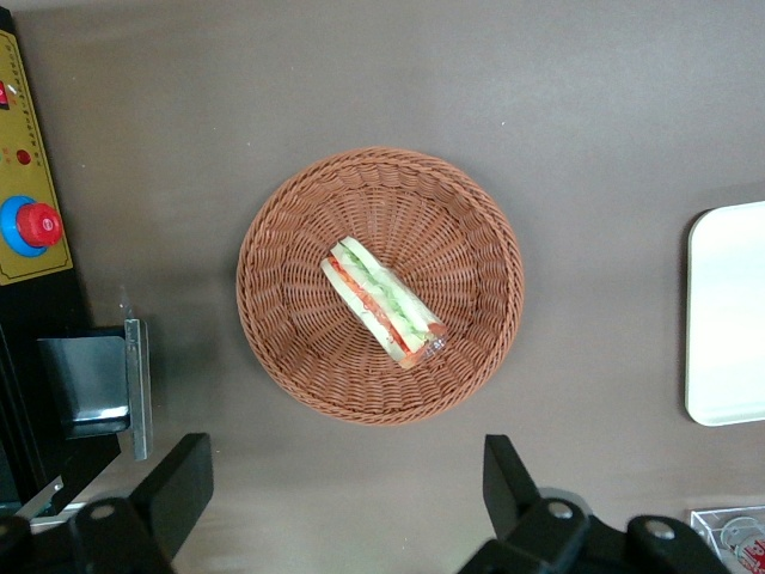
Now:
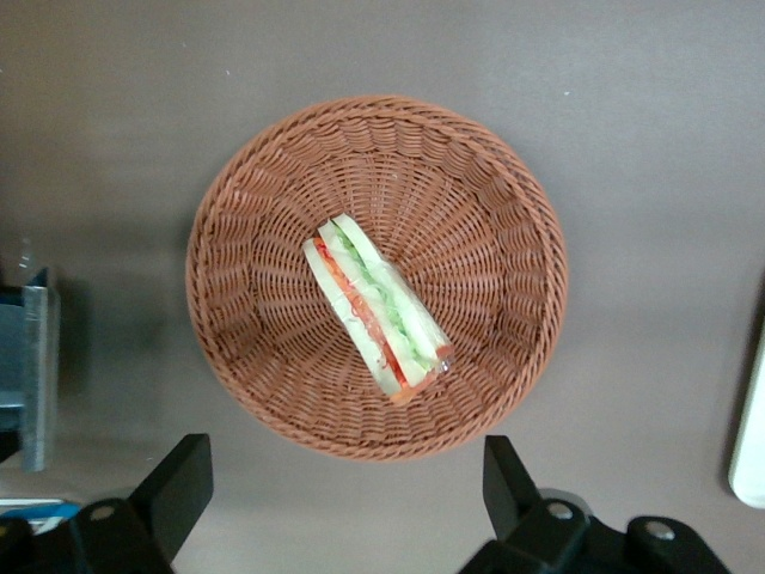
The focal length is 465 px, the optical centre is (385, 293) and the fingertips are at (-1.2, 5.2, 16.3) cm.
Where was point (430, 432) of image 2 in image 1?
[437, 395]
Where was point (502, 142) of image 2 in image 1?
[457, 169]
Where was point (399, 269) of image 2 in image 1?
[395, 272]
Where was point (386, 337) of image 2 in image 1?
[391, 321]
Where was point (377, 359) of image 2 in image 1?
[386, 337]
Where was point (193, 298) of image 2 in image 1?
[244, 314]
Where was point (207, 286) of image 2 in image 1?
[253, 304]
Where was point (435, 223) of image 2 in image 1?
[418, 233]
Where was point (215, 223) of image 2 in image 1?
[254, 256]
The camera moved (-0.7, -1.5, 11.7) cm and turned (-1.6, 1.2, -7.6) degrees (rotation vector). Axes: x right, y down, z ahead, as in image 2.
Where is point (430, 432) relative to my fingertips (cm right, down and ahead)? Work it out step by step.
Same point in image 1: (437, 395)
Lens distortion: small
With the camera's turn undone = (437, 395) rotated by (1.6, -1.2, 7.6) degrees = (414, 387)
Shift in y = 387 - 432 = -45 px
Pixels from centre = 387 - 293 = 94 px
Depth = (focal length * move down - pixels from centre * move ahead) / shift = (465 * (-1.5) - 94 * 11.7) / (-45) = (-697.5 - 1099.8) / (-45) = -1797.3 / (-45) = 39.9 cm
Right of the camera = (x - centre x) * depth / focal length = (430 - 385) * 39.9 / 465 = 3.9 cm
Down from the camera = (y - centre y) * depth / focal length = (432 - 293) * 39.9 / 465 = 11.9 cm
From the fingertips = (right, down, depth) - fingertips = (3.9, 11.9, 39.9) - (-1.2, 5.2, 16.3) = (5.1, 6.7, 23.6) cm
Is that point where the fingertips would close? no
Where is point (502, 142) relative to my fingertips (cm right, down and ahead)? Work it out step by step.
Same point in image 1: (457, 169)
Lens distortion: small
With the camera's turn undone = (457, 169) rotated by (1.6, -1.2, 7.6) degrees = (464, 166)
Shift in x = 464 - 502 = -38 px
Pixels from centre = 464 - 385 = 79 px
Depth = (focal length * move right - pixels from centre * move ahead) / shift = (465 * (-0.7) - 79 * 11.7) / (-38) = (-325.5 - 924.3) / (-38) = -1249.8 / (-38) = 32.9 cm
Right of the camera = (x - centre x) * depth / focal length = (502 - 385) * 32.9 / 465 = 8.3 cm
Down from the camera = (y - centre y) * depth / focal length = (142 - 293) * 32.9 / 465 = -10.7 cm
From the fingertips = (right, down, depth) - fingertips = (8.3, -10.7, 32.9) - (-1.2, 5.2, 16.3) = (9.5, -15.9, 16.6) cm
Is that point where the fingertips would close? no
